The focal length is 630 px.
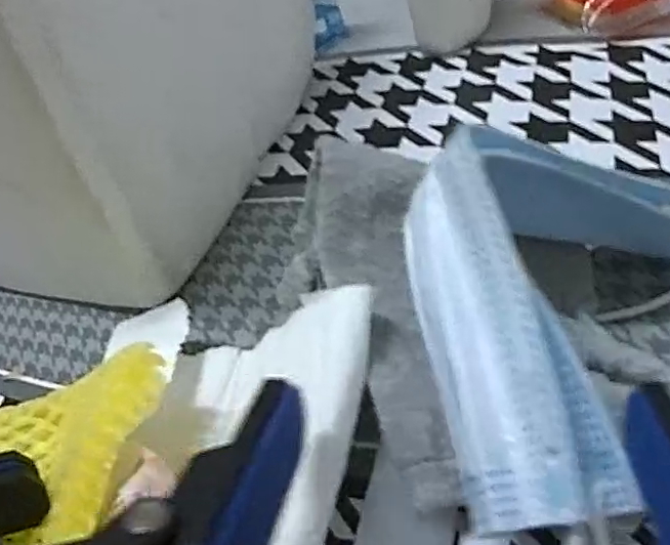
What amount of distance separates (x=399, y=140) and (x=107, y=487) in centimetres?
18.9

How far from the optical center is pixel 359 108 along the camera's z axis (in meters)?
0.300

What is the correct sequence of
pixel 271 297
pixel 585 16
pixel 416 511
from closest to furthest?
pixel 416 511, pixel 271 297, pixel 585 16

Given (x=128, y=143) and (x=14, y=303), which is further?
(x=14, y=303)

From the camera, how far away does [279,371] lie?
6.33 inches

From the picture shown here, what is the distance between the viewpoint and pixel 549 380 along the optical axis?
0.374 feet

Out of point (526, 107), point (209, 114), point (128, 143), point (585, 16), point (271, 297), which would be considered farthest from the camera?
point (585, 16)

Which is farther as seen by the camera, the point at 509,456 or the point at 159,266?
the point at 159,266

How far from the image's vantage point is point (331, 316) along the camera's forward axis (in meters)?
0.154

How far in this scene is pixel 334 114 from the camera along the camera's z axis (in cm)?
30.1

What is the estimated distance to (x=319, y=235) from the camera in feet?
0.572

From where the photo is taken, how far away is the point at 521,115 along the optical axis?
0.839 feet

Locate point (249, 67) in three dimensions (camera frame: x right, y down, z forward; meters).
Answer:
(-0.039, -0.088, 0.262)

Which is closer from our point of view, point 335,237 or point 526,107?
point 335,237

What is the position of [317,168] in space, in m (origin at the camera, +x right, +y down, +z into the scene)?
(-0.005, -0.030, 0.179)

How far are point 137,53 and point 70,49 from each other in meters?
0.032

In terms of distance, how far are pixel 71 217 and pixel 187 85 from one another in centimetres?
6.5

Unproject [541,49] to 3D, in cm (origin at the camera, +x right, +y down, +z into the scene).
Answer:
(10.4, -11.5, 29.6)

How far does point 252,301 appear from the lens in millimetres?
222

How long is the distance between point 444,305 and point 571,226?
47mm

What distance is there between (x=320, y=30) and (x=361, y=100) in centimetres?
8.6

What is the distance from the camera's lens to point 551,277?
0.172m

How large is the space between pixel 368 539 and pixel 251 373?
2.29 inches
